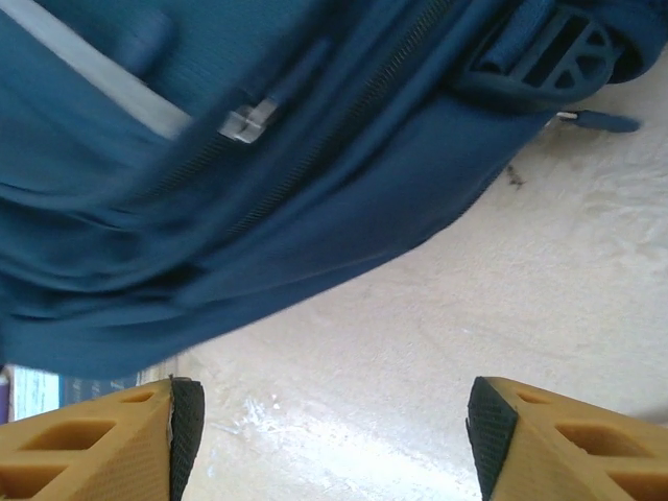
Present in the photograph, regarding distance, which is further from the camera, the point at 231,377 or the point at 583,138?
the point at 231,377

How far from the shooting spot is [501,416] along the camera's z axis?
0.078 m

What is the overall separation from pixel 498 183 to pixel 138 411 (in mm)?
165

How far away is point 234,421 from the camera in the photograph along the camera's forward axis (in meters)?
0.256

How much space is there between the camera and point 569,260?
0.551 ft

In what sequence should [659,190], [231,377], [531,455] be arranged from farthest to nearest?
[231,377]
[659,190]
[531,455]

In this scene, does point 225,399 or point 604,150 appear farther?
point 225,399

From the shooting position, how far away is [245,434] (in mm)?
251

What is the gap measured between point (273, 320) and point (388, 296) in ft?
0.244

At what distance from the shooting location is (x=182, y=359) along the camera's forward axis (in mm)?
280

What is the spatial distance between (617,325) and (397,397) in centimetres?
10.1

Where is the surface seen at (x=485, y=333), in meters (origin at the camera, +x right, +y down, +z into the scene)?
(0.069, 0.038, 0.184)

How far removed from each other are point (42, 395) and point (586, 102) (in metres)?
0.459

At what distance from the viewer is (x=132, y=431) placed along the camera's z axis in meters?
0.067

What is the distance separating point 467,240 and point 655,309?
0.244ft

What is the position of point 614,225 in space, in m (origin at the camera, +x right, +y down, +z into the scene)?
(0.111, -0.009, 0.161)

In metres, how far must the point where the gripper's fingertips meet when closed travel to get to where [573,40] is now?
0.110

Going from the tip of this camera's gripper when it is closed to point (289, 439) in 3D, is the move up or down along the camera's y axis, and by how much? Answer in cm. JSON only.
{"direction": "down", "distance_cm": 7.6}

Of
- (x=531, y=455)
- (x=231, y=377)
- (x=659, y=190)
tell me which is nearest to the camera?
(x=531, y=455)

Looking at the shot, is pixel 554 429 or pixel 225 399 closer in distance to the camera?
pixel 554 429

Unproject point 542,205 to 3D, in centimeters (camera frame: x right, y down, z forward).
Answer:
(8.9, -1.8, 17.4)

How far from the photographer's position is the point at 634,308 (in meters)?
0.157

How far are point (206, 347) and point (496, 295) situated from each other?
0.184 m

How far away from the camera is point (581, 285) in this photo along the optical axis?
0.543 feet

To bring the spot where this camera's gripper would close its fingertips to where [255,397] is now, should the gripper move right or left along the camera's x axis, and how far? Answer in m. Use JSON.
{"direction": "left", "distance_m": 0.047}

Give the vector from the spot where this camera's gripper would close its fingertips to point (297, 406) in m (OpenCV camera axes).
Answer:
(-0.020, 0.056, 0.139)

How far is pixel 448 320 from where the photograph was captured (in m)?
0.192
